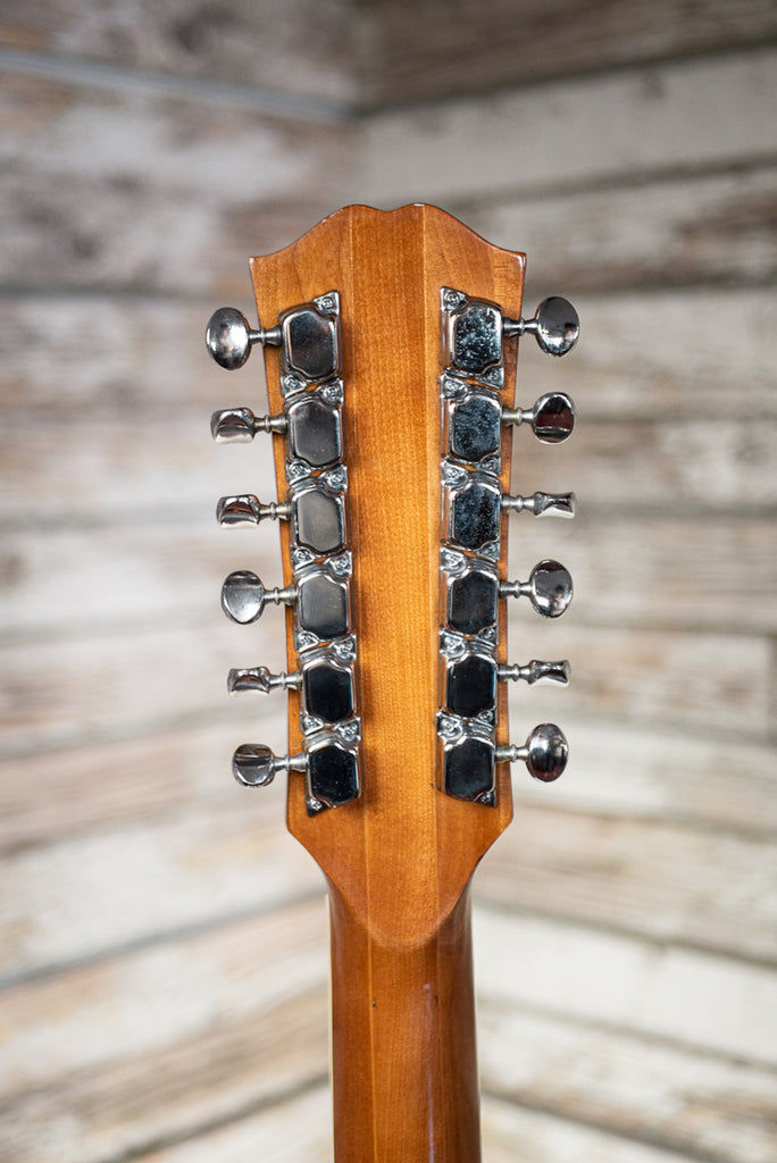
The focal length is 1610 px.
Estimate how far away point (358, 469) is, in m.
0.51
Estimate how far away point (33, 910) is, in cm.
72.9
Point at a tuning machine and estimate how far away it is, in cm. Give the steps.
Position in the image: (316, 767)
Edges: (233, 761), (358, 775)
Apparent size = sqrt((358 - 233)^2 + (775 - 761)^2) = 126 px
Actual size ≈ 4.0 cm
Distance = focal length * actual size / apparent size = 1610 * 4.0 / 126 = 51.1 cm
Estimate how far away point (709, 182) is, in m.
0.71
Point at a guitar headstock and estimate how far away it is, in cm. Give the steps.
Position in the image: (393, 542)
Edges: (387, 216), (410, 937)
Apparent size = sqrt((410 - 387)^2 + (937 - 216)^2) = 721 px
Actual size ≈ 22.6 cm
Distance = focal length * actual size / apparent size = 1610 * 22.6 / 721 = 50.5 cm
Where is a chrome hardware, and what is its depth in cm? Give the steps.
Position in the image: (310, 684)
Edges: (228, 675), (354, 694)
Apparent size = sqrt((354 - 228)^2 + (694 - 675)^2) = 127 px
Actual size ≈ 4.1 cm
Distance = focal length * actual size / apparent size = 1610 * 4.1 / 127 = 52.0 cm
